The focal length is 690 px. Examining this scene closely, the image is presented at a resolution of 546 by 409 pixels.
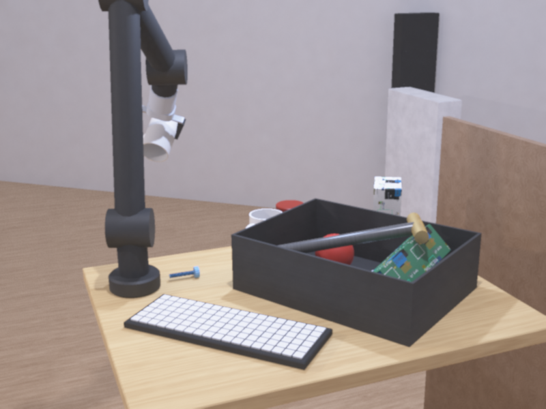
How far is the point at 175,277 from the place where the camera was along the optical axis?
1.482 m

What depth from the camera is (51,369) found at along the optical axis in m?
2.737

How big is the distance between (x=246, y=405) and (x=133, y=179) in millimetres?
521

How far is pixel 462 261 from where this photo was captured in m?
1.322

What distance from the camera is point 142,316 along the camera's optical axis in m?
1.275

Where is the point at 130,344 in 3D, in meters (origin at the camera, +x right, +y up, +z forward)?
(-0.250, -0.245, 1.211)

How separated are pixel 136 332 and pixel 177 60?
0.637m

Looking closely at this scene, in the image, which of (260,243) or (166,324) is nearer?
(166,324)

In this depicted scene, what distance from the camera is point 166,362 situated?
3.778 ft

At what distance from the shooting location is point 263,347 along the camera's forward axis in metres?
1.164

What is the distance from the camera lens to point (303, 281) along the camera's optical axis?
1.301 meters

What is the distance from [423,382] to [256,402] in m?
1.707

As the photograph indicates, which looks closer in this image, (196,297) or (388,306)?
(388,306)

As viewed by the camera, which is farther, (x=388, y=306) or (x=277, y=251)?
(x=277, y=251)

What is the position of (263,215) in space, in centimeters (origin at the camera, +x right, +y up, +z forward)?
(-2.3, -2.5, 162.0)

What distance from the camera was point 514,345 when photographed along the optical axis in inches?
48.63

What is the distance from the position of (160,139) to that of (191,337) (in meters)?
0.687
